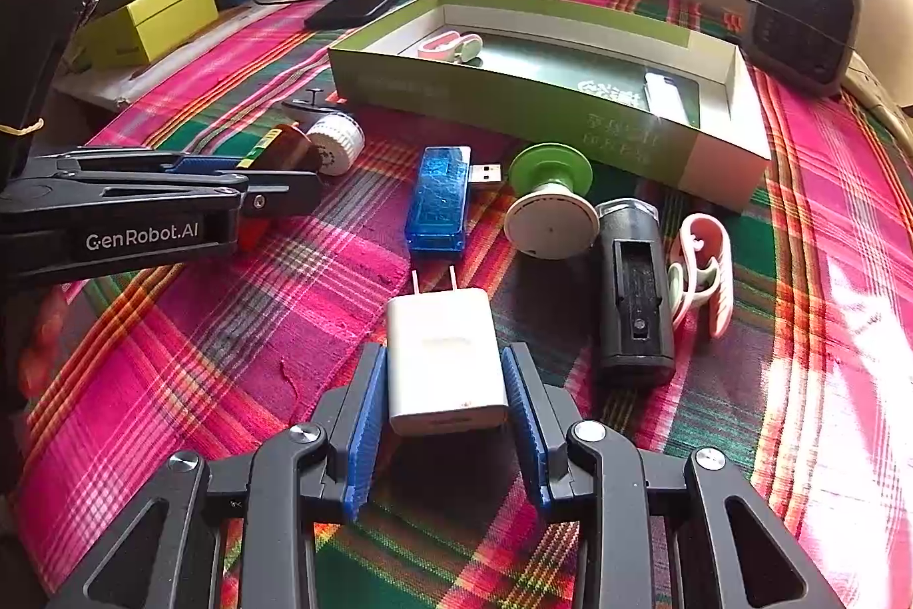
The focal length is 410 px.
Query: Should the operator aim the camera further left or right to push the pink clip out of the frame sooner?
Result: Left
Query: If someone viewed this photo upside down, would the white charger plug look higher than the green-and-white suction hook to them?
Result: Yes
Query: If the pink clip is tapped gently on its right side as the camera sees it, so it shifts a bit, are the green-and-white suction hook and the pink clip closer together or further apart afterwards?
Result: Closer together
